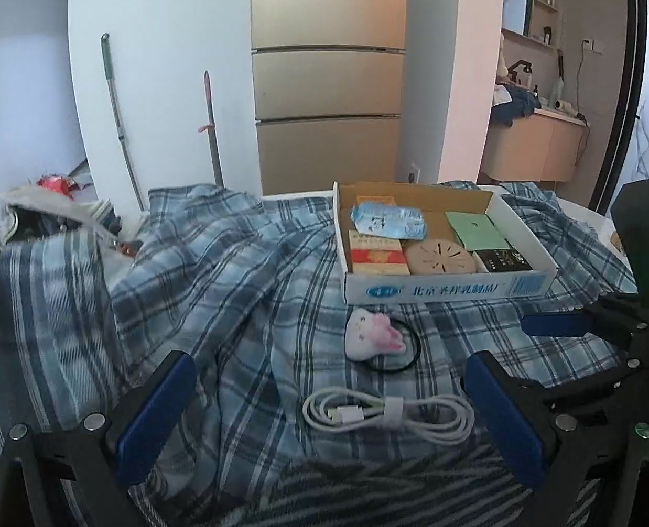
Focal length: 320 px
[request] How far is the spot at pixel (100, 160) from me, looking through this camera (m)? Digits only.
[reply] 1.339
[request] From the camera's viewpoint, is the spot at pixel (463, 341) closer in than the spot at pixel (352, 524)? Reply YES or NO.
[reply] NO
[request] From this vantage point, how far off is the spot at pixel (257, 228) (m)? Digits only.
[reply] 0.414
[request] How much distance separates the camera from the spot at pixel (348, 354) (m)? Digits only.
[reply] 0.247
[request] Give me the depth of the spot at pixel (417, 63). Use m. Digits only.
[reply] 1.297
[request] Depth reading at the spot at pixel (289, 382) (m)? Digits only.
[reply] 0.221
